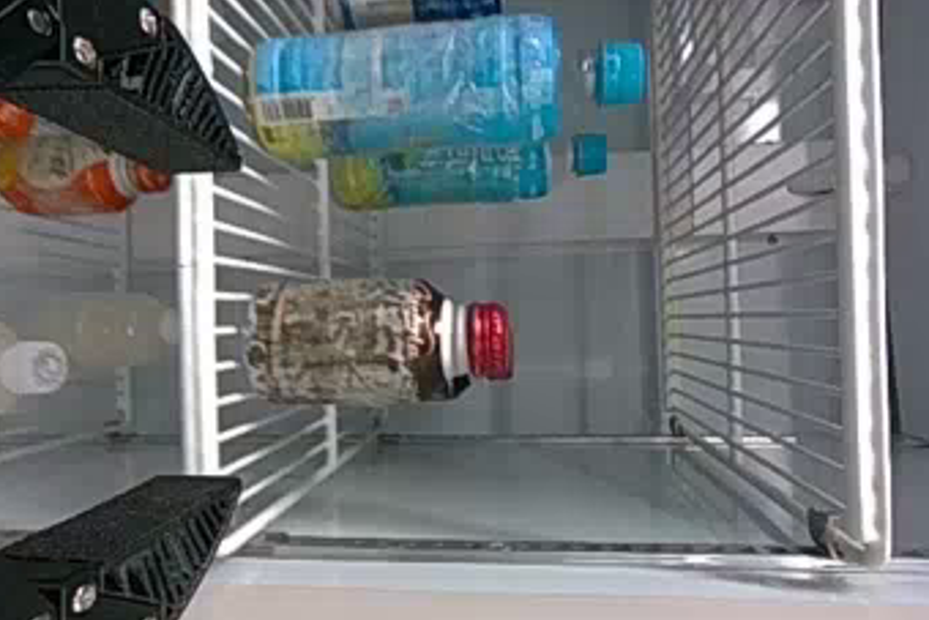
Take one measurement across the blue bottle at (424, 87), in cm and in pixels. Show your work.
Actual size ≈ 16.0 cm
Edges: (247, 103), (557, 76)
Apparent size = √((557 - 247)² + (103 - 76)²) = 311 px
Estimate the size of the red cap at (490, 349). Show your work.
Actual size ≈ 3.7 cm
Edges: (490, 304), (490, 378)
Apparent size = 378 - 304 = 74 px
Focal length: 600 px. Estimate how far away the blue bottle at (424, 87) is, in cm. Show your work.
Distance from the camera = focal length · actual size / apparent size = 600 · 16.0 / 311 = 30.9 cm
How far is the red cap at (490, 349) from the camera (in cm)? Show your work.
Distance from the camera = focal length · actual size / apparent size = 600 · 3.7 / 74 = 30.0 cm
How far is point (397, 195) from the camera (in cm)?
44.6
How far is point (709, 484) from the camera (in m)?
0.407
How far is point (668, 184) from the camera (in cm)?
54.8
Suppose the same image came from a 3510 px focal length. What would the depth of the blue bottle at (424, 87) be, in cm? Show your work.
Distance from the camera = focal length · actual size / apparent size = 3510 · 16.0 / 311 = 180.6 cm
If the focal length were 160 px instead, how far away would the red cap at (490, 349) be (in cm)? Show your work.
Distance from the camera = focal length · actual size / apparent size = 160 · 3.7 / 74 = 8.0 cm
